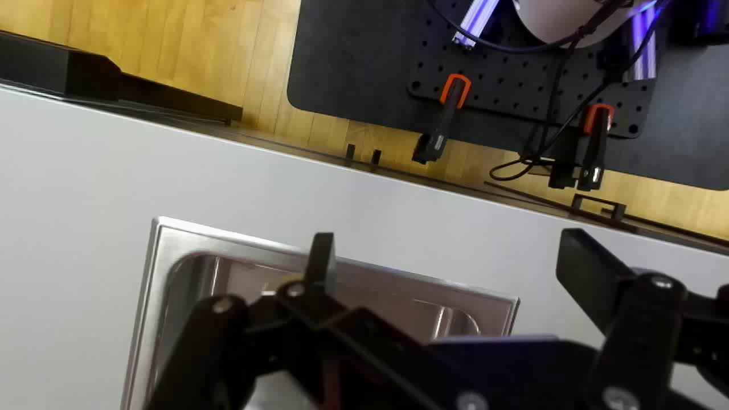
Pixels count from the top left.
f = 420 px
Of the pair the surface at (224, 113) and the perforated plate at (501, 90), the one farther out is the surface at (224, 113).
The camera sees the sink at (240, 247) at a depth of 53.2 centimeters.
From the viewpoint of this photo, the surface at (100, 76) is 60.0 centimeters away.
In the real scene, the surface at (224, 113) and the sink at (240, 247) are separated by 79.1 centimeters, point to point.
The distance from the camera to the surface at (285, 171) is 52.2 centimeters.
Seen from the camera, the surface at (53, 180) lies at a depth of 52.3 centimeters.
